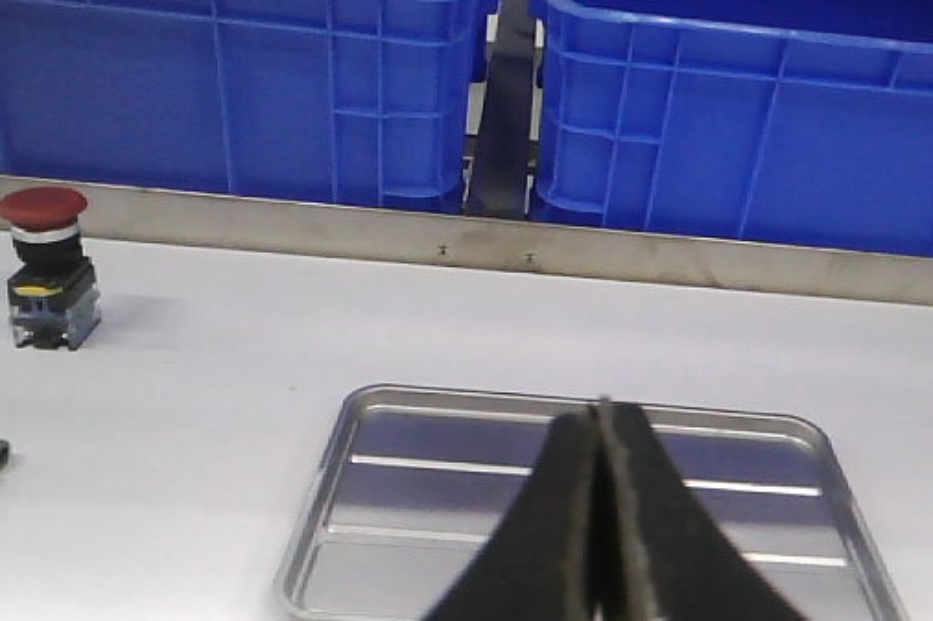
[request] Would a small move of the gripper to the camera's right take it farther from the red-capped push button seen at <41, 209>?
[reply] Yes
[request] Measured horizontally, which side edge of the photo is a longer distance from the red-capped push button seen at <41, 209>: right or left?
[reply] Right
